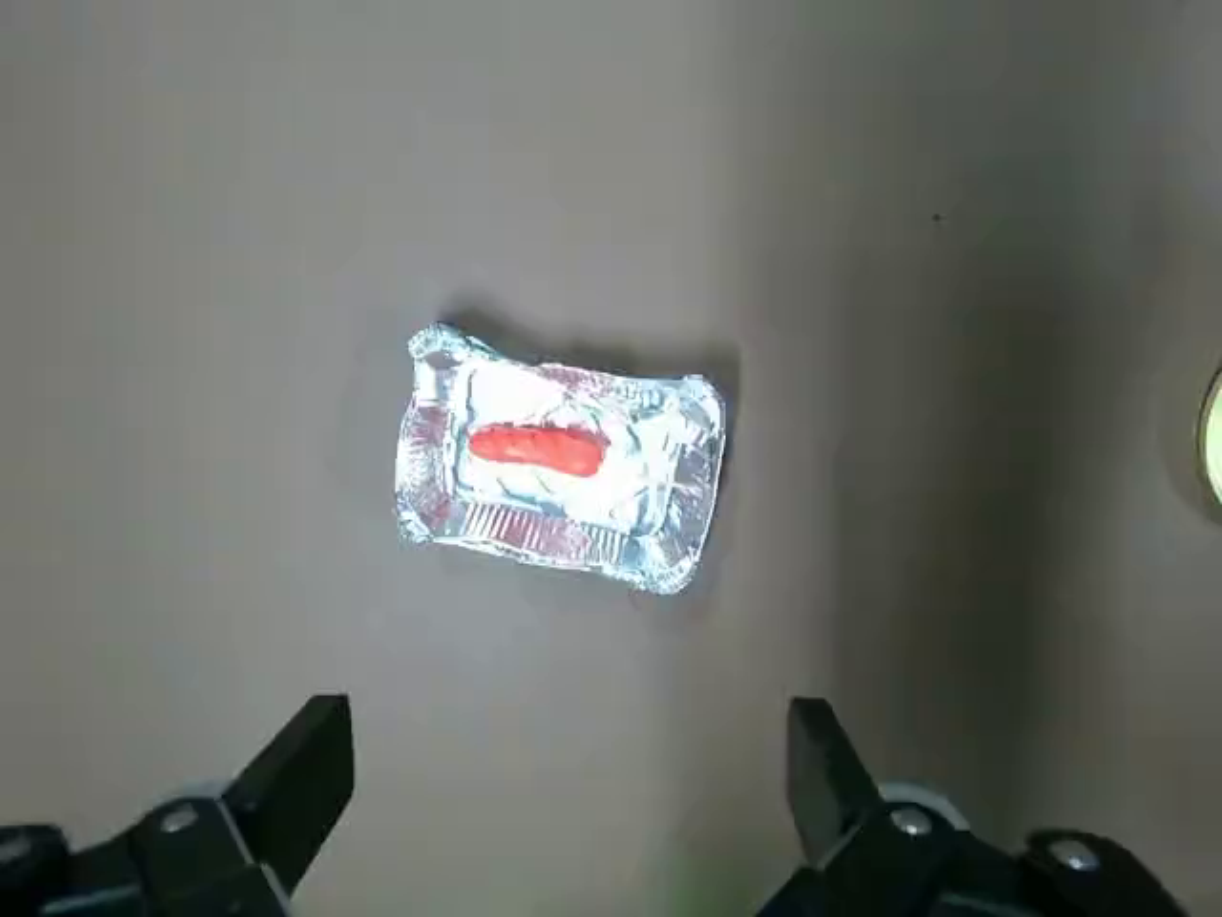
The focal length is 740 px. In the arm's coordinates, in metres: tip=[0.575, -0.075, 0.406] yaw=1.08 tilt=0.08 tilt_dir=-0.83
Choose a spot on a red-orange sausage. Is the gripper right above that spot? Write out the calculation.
Red-orange sausage: pixel (566, 449)
Spot straight below the gripper: (626, 432)
Error right in the picture: about -0.042 m
Error up in the picture: about -0.012 m
Picture right, in the arm's axes = (cos(yaw), sin(yaw)) = (cos(1.08), sin(1.08)) = (0.471, 0.882)
Picture up, in the arm's axes = (-sin(yaw), cos(yaw)) = (-0.882, 0.471)
Move = error right * picture right + error up * picture up = -0.042 * (0.471, 0.882) + (-0.012) * (-0.882, 0.471) = (-0.009, -0.043) m
Goal = tip + move = (0.575, -0.075) + (-0.009, -0.043) = (0.566, -0.118) m
Length of the move = sqrt((-0.009)^2 + (-0.043)^2) = 0.044 m
Lined up (within 0.02 m)? 0.044 >= 0.02, so no
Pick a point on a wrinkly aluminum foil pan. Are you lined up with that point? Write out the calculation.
Wrinkly aluminum foil pan: pixel (631, 524)
Spot straight below the gripper: (626, 432)
Error right in the picture: about 0.003 m
Error up in the picture: about -0.070 m
Picture right, in the arm's axes = (cos(yaw), sin(yaw)) = (cos(1.08), sin(1.08)) = (0.471, 0.882)
Picture up, in the arm's axes = (-sin(yaw), cos(yaw)) = (-0.882, 0.471)
Move = error right * picture right + error up * picture up = 0.003 * (0.471, 0.882) + (-0.070) * (-0.882, 0.471) = (0.063, -0.030) m
Goal = tip + move = (0.575, -0.075) + (0.063, -0.030) = (0.638, -0.105) m
Length of the move = sqrt(0.063^2 + (-0.030)^2) = 0.070 m
Lined up (within 0.02 m)? 0.070 >= 0.02, so no
